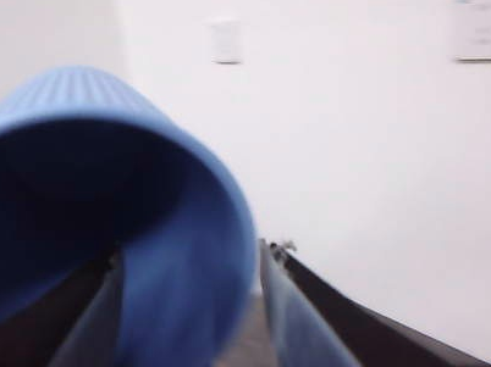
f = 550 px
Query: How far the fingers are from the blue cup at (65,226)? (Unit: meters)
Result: 0.069 m.
